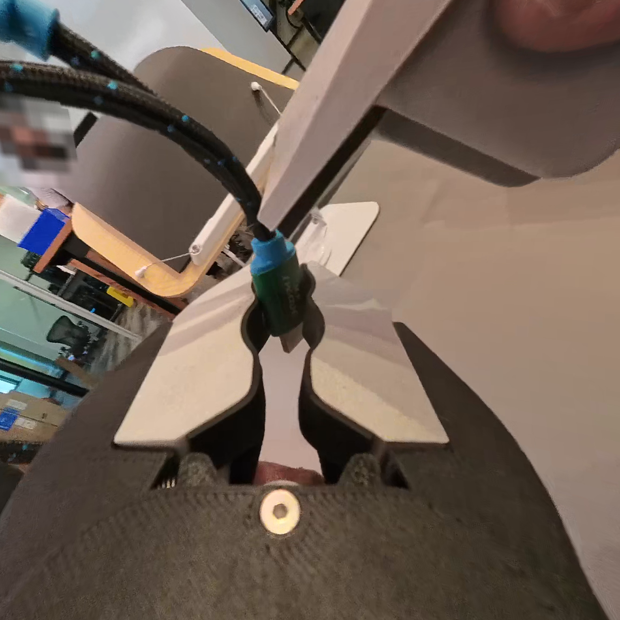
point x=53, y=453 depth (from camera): 5.8 cm.
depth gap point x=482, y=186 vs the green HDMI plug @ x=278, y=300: 24.8 cm.
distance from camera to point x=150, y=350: 8.1 cm.
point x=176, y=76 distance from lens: 43.8 cm.
